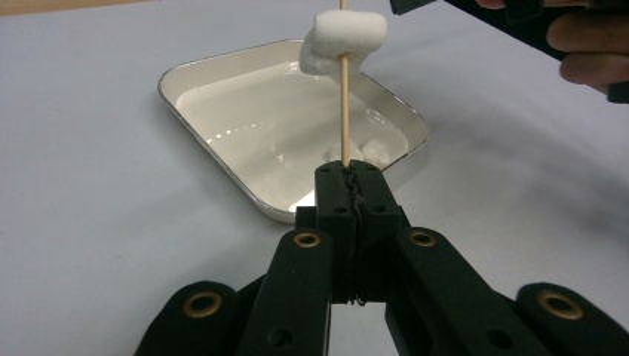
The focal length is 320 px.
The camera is 0.152 m above the table.
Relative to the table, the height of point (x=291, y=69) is 0.000 m.
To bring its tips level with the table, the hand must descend 0.067 m.
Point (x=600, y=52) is 0.100 m above the table.
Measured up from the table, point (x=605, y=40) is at 0.106 m.
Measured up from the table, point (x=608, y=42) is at 0.105 m.
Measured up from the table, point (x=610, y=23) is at 0.112 m.
